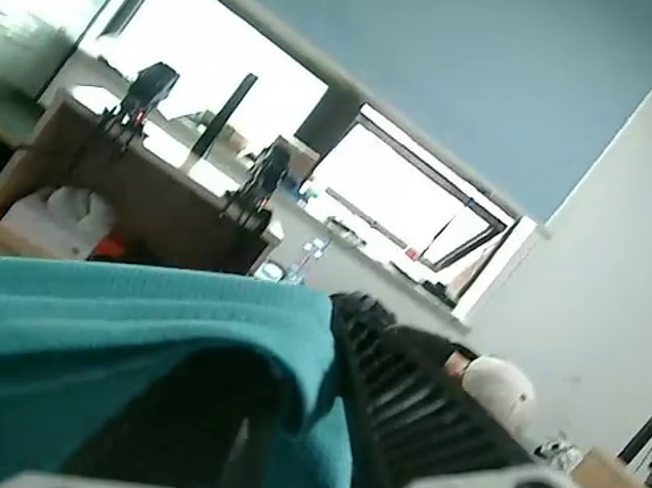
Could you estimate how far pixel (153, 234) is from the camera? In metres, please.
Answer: roughly 1.388 metres
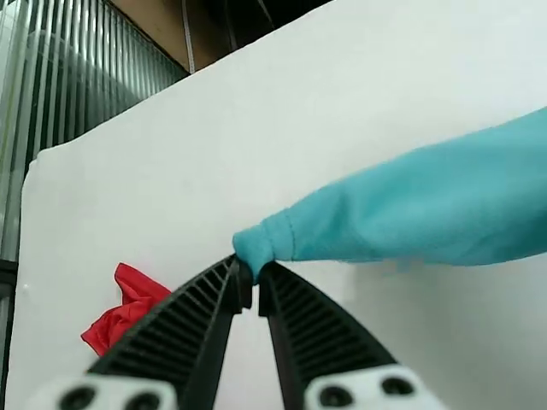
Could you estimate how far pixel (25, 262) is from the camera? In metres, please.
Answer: roughly 0.546 metres
